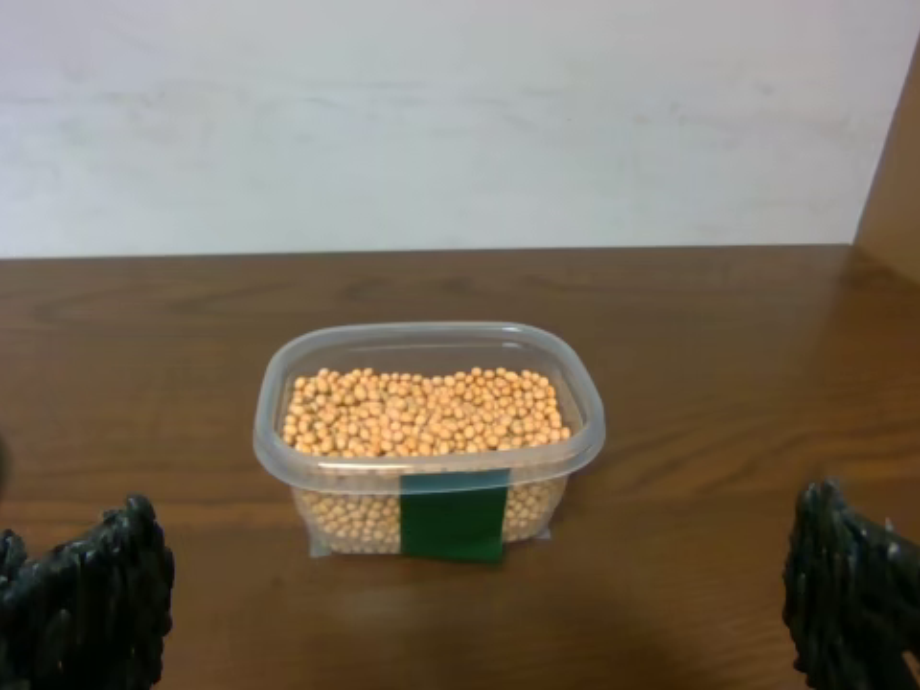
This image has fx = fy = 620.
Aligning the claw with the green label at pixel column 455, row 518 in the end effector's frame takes 0.01 m to the left and 0.12 m down.
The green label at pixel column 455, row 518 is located 0.19 m from the end effector's fingertips.
